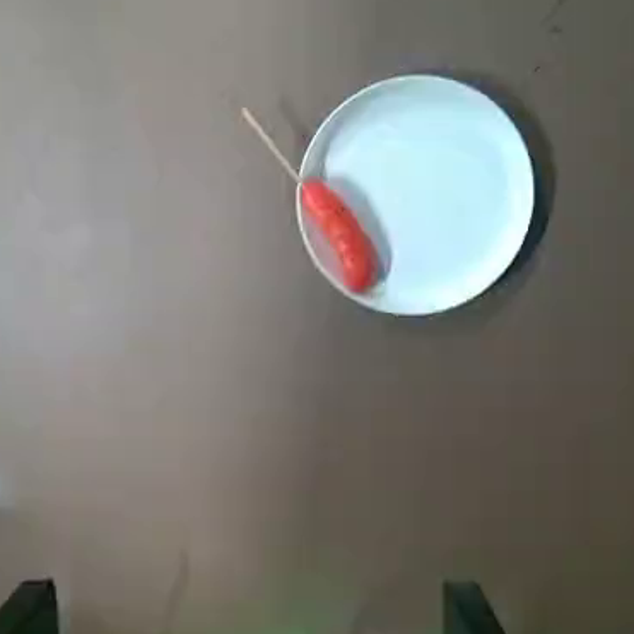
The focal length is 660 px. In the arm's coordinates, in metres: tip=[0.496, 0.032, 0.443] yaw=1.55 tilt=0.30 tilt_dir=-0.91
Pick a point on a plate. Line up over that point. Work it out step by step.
Plate: at (419, 152)
Where the gripper would land: (403, 270)
Offset right in the picture: about 0.008 m
Offset up in the picture: about 0.095 m
Picture right, in the arm's axes = (cos(yaw), sin(yaw)) = (cos(1.55), sin(1.55)) = (0.021, 1.000)
Picture up, in the arm's axes = (-sin(yaw), cos(yaw)) = (-1.000, 0.021)
Move = offset right * picture right + offset up * picture up = 0.008 * (0.021, 1.000) + 0.095 * (-1.000, 0.021) = (-0.095, 0.010) m
New position = tip + move = (0.496, 0.032) + (-0.095, 0.010) = (0.401, 0.042) m
Distance to move = sqrt((-0.095)^2 + 0.010^2) = 0.096 m
Lined up before the move (within 0.02 m)? 0.096 >= 0.02, so no
